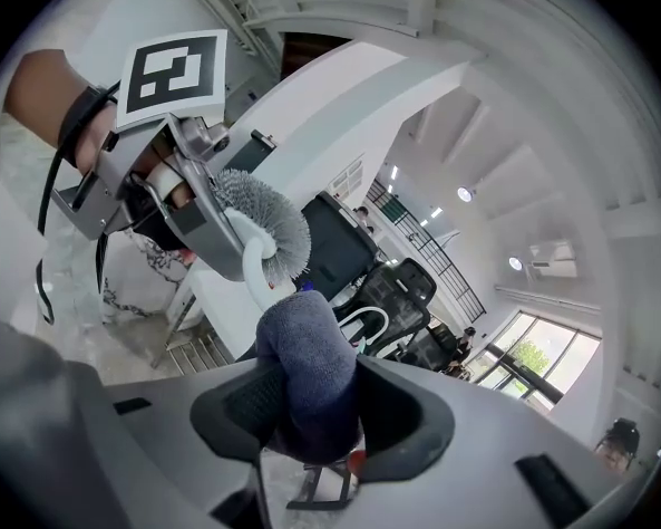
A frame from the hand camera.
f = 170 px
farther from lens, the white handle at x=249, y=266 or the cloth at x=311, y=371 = the white handle
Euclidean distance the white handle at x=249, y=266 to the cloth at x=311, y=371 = 8.1 centimeters
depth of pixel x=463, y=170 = 372.2 centimeters
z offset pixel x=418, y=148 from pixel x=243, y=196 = 410.0 centimeters
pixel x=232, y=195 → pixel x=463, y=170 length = 583.0 centimeters
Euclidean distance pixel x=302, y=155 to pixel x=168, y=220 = 72.5 centimeters
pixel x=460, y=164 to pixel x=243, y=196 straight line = 583.0 centimeters
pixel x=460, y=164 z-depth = 369.4 centimeters
